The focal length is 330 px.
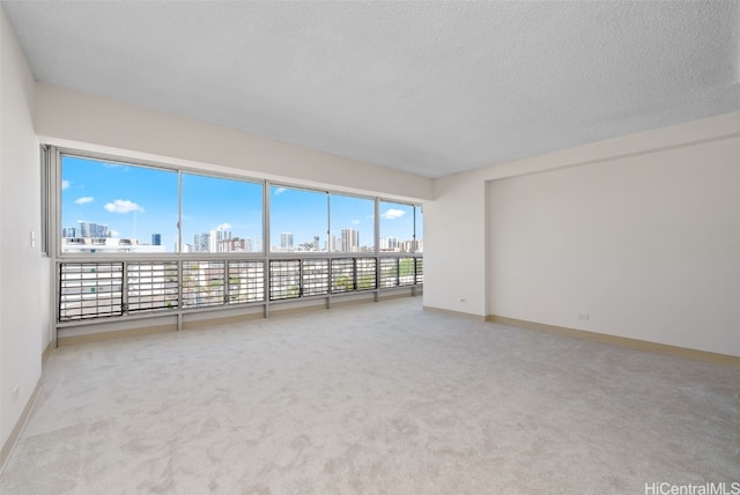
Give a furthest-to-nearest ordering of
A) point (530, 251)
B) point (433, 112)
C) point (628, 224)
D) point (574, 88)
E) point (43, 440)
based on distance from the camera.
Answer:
point (530, 251), point (628, 224), point (433, 112), point (574, 88), point (43, 440)

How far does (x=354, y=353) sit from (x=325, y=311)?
2438mm

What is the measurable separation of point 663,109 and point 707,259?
164cm

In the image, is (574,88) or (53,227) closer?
(574,88)

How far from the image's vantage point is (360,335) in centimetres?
425

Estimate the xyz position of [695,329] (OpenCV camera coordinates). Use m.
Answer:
(3.40, 0.85, 3.40)

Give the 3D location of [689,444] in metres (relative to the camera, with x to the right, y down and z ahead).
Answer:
(1.83, 1.13, 1.86)

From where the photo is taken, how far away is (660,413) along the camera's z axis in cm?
222

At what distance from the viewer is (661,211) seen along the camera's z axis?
142 inches

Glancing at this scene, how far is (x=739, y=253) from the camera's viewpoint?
318 centimetres

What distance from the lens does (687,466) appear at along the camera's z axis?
1688 mm

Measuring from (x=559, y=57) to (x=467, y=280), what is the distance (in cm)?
364

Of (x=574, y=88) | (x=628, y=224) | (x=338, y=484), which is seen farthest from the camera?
(x=628, y=224)

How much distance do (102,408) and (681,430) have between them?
150 inches

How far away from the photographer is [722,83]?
8.34 ft

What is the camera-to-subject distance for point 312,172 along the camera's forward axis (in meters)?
4.33

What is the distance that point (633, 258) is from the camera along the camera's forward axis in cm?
381

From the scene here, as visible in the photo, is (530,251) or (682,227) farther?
(530,251)

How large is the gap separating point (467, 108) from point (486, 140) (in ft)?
3.26

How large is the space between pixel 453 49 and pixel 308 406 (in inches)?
104

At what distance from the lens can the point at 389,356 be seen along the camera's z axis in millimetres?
3416

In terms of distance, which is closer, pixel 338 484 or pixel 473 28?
pixel 338 484

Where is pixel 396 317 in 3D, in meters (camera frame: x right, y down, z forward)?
(0.43, 1.16, 5.39)
